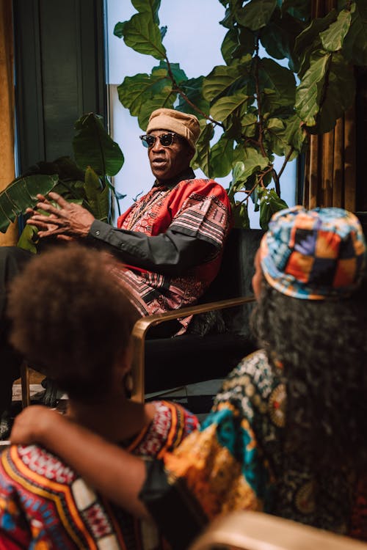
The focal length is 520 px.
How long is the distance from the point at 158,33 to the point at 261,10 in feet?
1.84

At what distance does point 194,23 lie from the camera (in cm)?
328

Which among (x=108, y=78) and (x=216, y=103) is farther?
(x=108, y=78)

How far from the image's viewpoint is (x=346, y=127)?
2656 mm

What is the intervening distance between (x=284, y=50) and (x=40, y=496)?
2.57 metres

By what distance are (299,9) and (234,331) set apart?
1723mm

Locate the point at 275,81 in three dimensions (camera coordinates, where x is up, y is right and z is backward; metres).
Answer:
(1.02, 0.48, -2.72)

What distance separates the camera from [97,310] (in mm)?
707

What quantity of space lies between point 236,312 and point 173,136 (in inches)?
31.1

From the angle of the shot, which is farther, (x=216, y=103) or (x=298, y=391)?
(x=216, y=103)

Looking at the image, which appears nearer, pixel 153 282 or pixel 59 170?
pixel 153 282

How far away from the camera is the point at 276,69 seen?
2.70 metres

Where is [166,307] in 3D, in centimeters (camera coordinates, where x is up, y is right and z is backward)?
(-12, -6, -196)

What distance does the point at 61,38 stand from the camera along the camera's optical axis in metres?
3.32

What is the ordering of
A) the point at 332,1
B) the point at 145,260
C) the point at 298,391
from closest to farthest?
the point at 298,391 → the point at 145,260 → the point at 332,1

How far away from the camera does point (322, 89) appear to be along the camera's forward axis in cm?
217

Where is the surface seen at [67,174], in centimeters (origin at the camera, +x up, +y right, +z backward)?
(54, -62, -276)

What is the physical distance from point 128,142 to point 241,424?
117 inches

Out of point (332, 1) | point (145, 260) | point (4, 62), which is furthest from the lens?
point (4, 62)

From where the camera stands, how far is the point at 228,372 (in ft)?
6.11

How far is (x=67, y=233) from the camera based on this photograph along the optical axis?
1976 millimetres

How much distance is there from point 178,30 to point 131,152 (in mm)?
814

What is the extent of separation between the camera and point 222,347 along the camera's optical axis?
6.10ft
